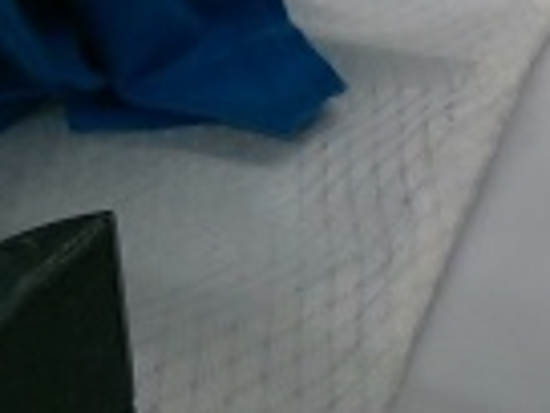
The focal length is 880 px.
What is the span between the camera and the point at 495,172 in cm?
19.6

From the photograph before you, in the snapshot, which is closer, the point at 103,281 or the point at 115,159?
the point at 103,281

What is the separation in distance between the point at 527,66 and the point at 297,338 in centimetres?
9.5

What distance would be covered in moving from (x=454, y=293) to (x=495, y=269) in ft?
0.035

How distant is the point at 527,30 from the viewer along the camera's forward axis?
22.4 cm

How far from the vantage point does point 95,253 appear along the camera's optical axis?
0.090 metres

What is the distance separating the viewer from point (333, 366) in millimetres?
169

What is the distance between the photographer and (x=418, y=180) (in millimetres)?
194

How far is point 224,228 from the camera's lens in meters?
0.193

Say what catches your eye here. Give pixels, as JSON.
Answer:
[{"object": "mesh bag", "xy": [394, 172]}]

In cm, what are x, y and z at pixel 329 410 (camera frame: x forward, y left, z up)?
(16.4, -1.1, -3.8)

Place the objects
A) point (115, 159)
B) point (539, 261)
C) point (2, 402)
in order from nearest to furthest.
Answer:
point (2, 402) → point (539, 261) → point (115, 159)

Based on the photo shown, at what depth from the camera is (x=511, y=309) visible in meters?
0.173

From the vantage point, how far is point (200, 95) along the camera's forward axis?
203mm

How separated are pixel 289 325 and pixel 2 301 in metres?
0.101

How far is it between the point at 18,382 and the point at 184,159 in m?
0.130

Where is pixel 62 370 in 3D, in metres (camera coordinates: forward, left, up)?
(0.085, 0.019, -0.015)
